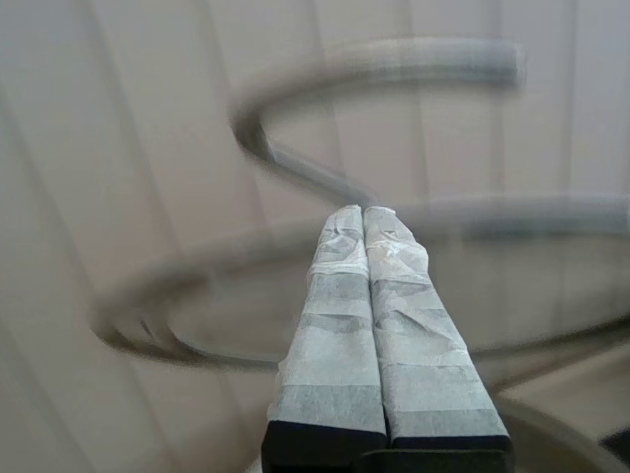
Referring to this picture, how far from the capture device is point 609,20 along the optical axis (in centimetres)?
39.5

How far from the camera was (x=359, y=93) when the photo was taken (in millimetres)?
369

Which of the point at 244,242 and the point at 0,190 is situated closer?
the point at 0,190

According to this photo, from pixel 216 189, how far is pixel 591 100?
34.9 centimetres

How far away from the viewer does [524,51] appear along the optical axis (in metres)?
0.39

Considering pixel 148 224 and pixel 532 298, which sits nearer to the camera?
pixel 148 224

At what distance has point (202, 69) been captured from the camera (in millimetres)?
332

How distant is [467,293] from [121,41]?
386 mm

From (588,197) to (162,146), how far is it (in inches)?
16.34

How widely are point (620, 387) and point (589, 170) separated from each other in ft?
0.86

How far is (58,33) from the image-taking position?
0.30 meters

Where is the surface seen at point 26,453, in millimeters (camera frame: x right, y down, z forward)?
(-263, 198, 417)

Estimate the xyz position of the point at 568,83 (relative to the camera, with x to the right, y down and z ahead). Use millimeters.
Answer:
(227, -137, 410)

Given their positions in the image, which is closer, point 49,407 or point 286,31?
point 286,31

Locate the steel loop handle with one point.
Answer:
[249, 131]

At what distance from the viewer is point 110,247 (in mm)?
365

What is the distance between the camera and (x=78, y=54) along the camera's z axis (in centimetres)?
30.9

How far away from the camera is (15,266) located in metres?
0.35
